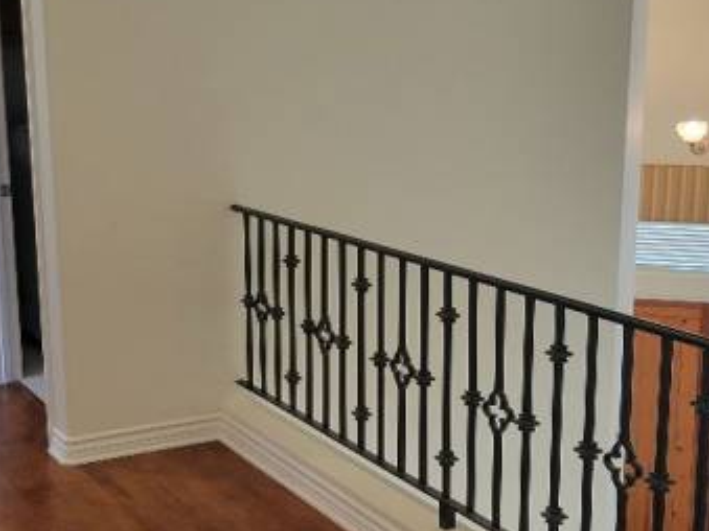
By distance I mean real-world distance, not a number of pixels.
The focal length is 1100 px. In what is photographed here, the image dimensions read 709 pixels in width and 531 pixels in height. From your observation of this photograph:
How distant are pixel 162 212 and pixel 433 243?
46.1 inches

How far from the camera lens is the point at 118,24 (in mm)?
3693

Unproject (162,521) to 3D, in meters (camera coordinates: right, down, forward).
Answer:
(-0.60, 0.80, 3.44)

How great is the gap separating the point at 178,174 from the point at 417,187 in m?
1.02

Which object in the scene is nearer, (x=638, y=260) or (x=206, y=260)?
(x=206, y=260)

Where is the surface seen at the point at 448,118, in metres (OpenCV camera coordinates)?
(0.38, -0.59, 4.42)

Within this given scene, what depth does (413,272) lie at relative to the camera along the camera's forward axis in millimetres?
4662

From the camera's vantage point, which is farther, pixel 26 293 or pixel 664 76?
pixel 664 76

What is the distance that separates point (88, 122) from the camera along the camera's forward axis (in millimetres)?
3710

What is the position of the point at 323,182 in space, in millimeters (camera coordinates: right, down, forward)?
(-122, -317, 4193)

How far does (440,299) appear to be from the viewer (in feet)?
15.8

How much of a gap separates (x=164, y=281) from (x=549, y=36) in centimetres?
186

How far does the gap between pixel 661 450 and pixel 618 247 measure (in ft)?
7.26

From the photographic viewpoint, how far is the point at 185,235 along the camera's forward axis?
3950 millimetres

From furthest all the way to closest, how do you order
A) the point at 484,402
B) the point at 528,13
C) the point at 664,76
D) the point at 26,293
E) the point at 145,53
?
1. the point at 664,76
2. the point at 26,293
3. the point at 528,13
4. the point at 145,53
5. the point at 484,402

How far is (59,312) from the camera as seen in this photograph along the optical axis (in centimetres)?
382

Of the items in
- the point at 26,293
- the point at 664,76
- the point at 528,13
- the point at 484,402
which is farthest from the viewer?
the point at 664,76

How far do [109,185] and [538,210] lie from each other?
1829 mm

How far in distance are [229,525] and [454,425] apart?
5.81 ft

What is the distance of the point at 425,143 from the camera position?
4.38 meters

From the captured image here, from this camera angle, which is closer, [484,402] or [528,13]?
[484,402]

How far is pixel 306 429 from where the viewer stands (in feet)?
12.4

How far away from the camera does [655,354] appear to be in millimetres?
7820
